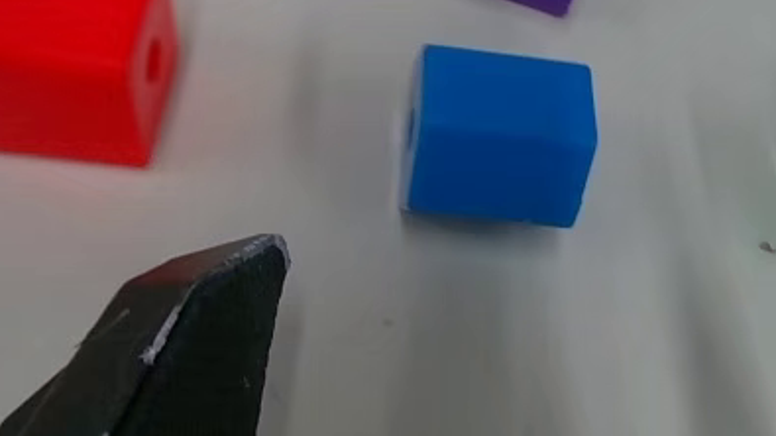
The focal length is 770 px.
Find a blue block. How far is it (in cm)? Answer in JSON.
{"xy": [501, 134], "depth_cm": 12.8}
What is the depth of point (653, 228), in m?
0.160
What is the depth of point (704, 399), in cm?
14.1
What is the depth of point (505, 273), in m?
0.145
